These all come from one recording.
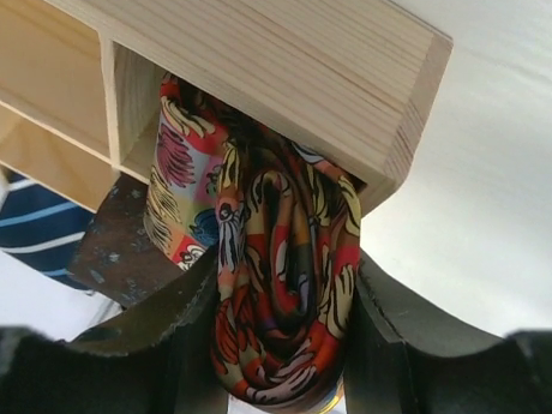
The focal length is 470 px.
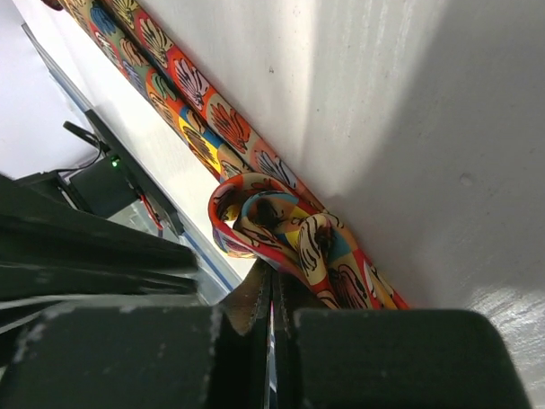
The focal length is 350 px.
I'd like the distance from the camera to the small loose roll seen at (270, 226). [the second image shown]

5.4 inches

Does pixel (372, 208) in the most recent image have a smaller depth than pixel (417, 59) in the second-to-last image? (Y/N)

Y

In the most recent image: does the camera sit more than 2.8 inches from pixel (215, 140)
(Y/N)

Y

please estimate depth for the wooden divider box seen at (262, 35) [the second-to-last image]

5.0 inches

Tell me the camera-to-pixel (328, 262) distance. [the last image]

4.8 inches

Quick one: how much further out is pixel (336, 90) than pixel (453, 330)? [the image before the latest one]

2.0 inches

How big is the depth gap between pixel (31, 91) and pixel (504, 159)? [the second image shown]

19.8 inches

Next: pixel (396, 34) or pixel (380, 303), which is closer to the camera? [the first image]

pixel (380, 303)

